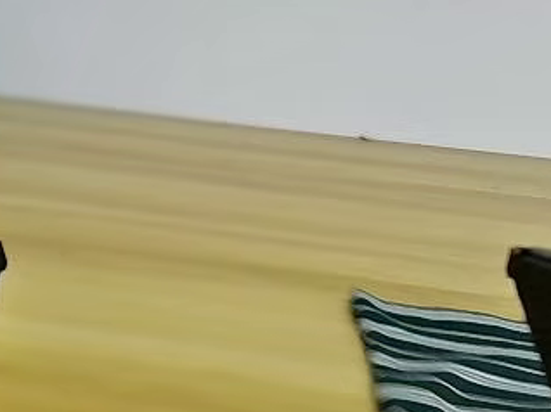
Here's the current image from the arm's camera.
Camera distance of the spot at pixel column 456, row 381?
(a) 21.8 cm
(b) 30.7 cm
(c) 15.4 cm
b
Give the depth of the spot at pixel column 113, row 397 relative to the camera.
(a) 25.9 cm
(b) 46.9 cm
a
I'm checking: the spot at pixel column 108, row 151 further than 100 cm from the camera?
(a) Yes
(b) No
b
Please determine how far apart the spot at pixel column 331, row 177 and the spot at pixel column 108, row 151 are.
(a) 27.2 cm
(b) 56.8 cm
a
